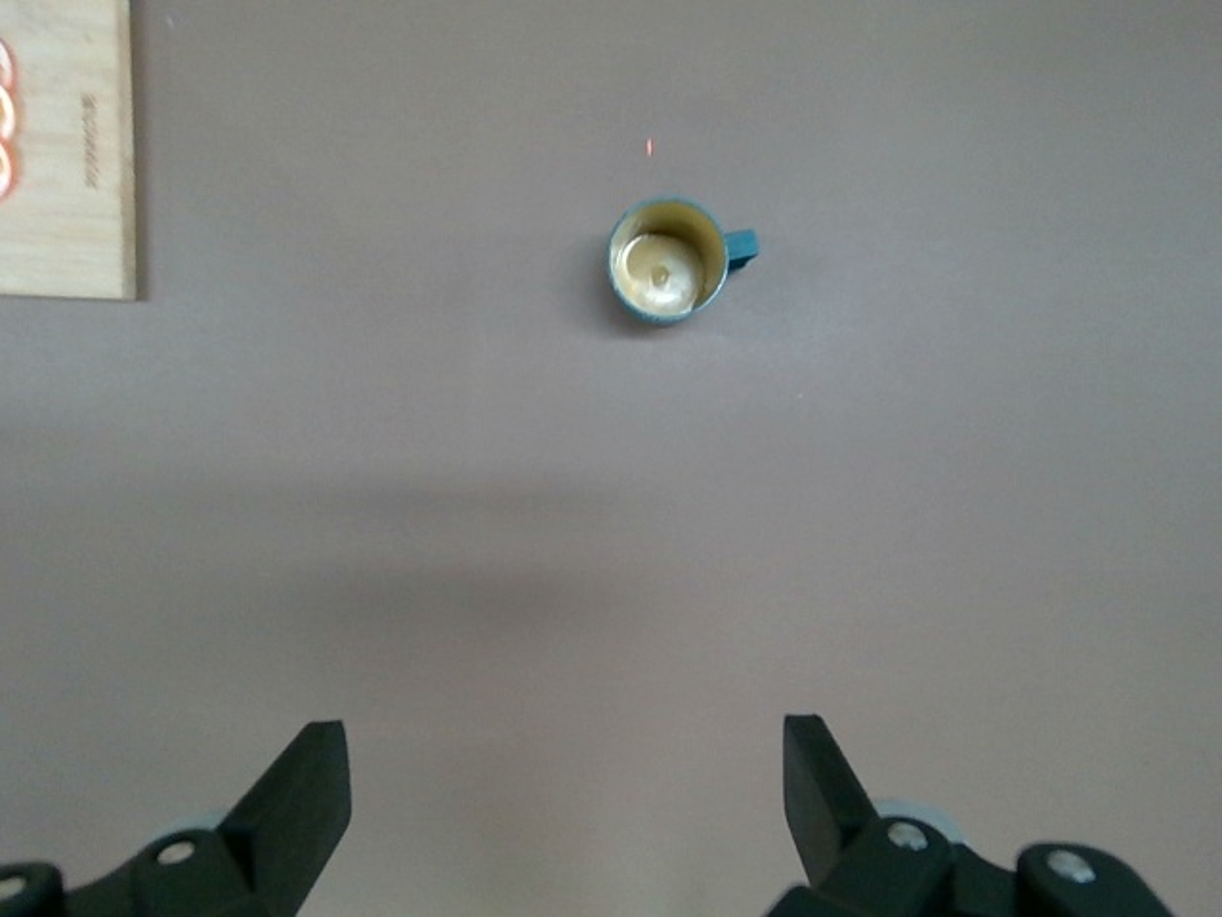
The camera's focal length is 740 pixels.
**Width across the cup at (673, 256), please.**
roughly 89 mm

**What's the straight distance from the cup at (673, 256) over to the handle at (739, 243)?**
roughly 56 mm

